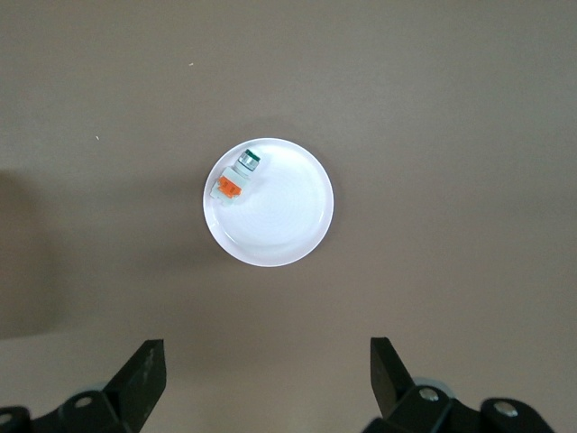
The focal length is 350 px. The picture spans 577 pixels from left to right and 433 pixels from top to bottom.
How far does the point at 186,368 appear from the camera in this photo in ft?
1.837

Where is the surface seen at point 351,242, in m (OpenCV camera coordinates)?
(0.091, 0.037, 0.527)

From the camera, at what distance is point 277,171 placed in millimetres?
502

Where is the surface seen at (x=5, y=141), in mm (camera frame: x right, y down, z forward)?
(-398, -107, 484)

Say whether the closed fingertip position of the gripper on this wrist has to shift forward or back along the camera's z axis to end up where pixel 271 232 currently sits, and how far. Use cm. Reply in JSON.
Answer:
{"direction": "forward", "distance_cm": 35.5}

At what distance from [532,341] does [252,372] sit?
0.461 metres

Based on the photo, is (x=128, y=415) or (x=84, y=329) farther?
(x=84, y=329)

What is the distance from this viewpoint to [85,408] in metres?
0.100

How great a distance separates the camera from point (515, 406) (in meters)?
0.094

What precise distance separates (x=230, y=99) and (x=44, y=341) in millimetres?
474

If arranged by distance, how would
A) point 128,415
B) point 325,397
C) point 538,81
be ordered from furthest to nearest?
point 325,397
point 538,81
point 128,415

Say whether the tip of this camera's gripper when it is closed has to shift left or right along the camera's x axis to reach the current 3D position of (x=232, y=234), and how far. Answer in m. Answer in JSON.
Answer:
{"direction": "left", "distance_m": 0.075}

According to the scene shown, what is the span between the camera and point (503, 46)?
47.5 cm

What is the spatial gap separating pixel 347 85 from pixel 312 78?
0.049 metres

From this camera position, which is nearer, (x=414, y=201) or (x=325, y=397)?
(x=414, y=201)

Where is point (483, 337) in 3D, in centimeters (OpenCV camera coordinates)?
(31.5, 19.5, 56.4)

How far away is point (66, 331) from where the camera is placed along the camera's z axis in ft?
1.779

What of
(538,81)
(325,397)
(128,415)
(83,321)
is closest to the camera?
(128,415)

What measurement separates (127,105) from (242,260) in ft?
0.880

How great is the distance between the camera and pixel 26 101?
47.4 centimetres

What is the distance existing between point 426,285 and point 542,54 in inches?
14.33

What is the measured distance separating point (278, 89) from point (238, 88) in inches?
2.15

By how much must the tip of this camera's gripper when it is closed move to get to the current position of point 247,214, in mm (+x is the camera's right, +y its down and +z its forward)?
(-52, -65, 350)

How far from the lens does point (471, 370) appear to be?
0.575 meters

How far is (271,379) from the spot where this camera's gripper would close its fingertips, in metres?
0.453

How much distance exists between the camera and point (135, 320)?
1.778ft

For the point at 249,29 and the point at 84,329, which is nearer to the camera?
the point at 249,29
